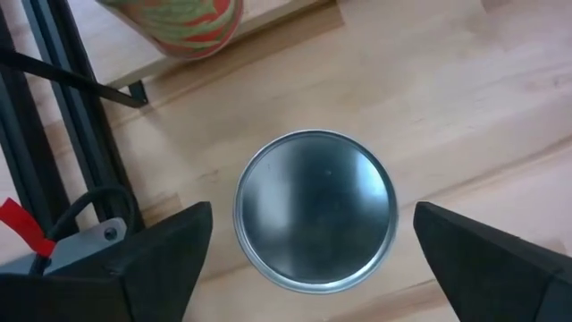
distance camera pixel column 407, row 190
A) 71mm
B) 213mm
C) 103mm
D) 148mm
B
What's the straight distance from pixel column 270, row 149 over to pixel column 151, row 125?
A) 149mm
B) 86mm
A
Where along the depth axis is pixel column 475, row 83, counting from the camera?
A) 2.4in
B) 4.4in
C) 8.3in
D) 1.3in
C
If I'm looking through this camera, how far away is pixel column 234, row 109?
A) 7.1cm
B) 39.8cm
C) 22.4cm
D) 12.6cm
C
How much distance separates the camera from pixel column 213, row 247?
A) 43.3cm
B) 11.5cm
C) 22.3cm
C
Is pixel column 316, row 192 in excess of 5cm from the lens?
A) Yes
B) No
A
